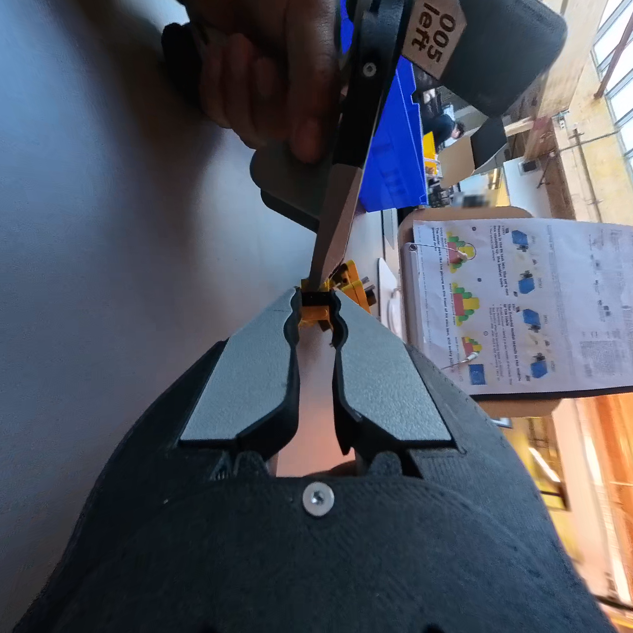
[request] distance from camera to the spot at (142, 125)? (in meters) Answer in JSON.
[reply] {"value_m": 0.137}
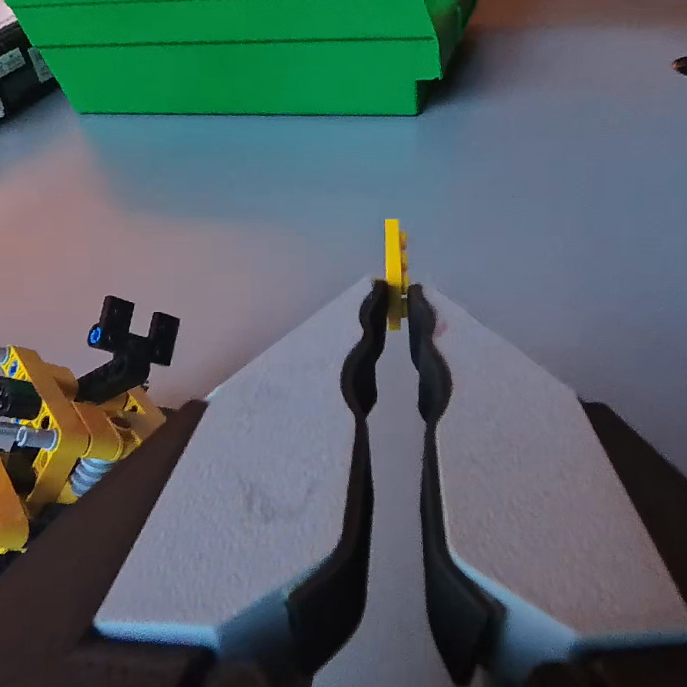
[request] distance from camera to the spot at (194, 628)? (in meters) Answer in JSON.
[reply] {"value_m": 0.066}
